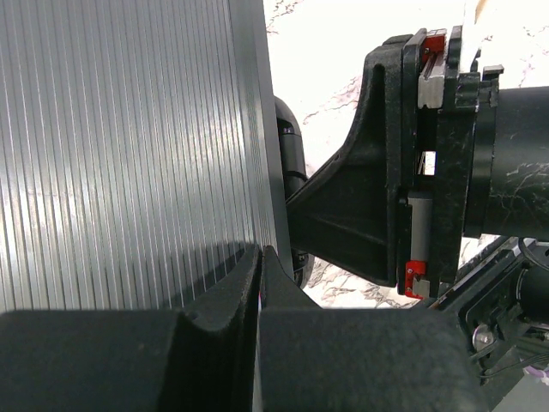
Operator: At what distance from the camera does pixel (x=99, y=211) appear?
Robot: 12.3 centimetres
Operator: Work out how far pixel (x=85, y=22) is from pixel (x=99, y=211).
Robot: 7.0 centimetres
Operator: Depth to pixel (x=156, y=365), please.
Robot: 3.5 centimetres
Operator: What's the 3D distance pixel (x=36, y=190) to pixel (x=458, y=122)?
Robot: 13.6 centimetres
Operator: So how far away from us is pixel (x=533, y=49) in this picture?
Robot: 40.0 centimetres
Operator: Pixel (x=458, y=122) and pixel (x=202, y=160): which one is nearer to the camera?
Robot: pixel (x=458, y=122)
Operator: Give an estimate of the distance between pixel (x=533, y=49) and pixel (x=202, y=160).
Robot: 46.1 centimetres
Operator: What's the camera's distance to pixel (x=85, y=22)?
Robot: 12.3 centimetres
